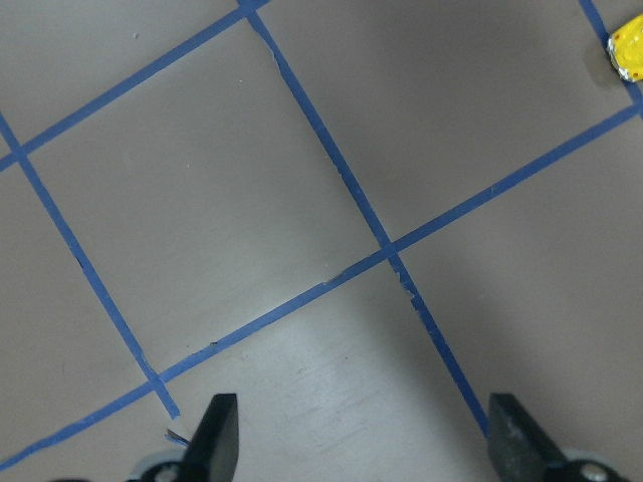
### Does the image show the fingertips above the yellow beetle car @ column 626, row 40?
no

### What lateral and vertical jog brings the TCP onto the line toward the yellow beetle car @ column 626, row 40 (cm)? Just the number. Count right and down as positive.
(+23.6, -19.9)

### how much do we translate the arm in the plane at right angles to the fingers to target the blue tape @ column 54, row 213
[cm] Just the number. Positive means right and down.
(-25.5, -5.6)

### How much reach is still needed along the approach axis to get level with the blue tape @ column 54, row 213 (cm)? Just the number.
26.4

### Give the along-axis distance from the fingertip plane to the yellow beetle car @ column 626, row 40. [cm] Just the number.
24.0

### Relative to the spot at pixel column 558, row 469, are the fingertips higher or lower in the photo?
higher

